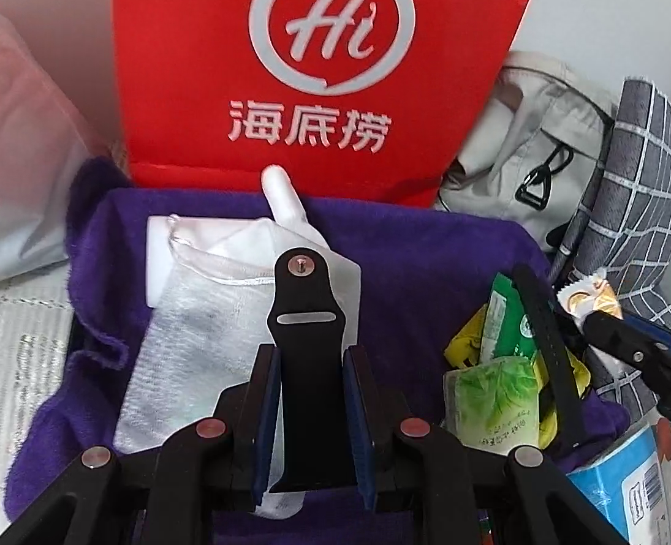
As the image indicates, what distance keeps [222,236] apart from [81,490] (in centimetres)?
14.1

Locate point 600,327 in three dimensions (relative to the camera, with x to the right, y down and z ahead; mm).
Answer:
(141, 30, 163)

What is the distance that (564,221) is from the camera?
303 millimetres

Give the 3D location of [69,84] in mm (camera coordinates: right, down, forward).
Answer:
(-218, -156, 226)

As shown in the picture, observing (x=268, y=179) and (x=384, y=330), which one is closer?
(x=268, y=179)

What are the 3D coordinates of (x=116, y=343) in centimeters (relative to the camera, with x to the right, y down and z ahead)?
(-10.8, 3.6, 16.3)

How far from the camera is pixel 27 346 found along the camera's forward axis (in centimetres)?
16.8

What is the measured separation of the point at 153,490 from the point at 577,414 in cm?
24.7

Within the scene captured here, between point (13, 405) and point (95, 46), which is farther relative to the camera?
point (95, 46)

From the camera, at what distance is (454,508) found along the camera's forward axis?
0.178 ft

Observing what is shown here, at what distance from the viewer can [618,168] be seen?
0.734 ft

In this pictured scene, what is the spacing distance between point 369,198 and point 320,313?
156 millimetres

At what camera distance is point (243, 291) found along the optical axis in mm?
165

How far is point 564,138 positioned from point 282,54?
231 mm

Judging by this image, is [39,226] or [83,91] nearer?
[39,226]

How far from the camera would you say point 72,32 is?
194mm

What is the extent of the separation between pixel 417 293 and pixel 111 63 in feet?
0.976

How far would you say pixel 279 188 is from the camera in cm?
19.1

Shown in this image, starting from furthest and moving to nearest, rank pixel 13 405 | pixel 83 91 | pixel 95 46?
pixel 83 91
pixel 95 46
pixel 13 405

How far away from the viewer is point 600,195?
247mm

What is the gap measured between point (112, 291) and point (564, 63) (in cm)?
34.5

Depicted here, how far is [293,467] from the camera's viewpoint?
0.109 metres

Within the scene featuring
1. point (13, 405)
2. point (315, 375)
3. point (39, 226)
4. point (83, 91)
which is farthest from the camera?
point (83, 91)
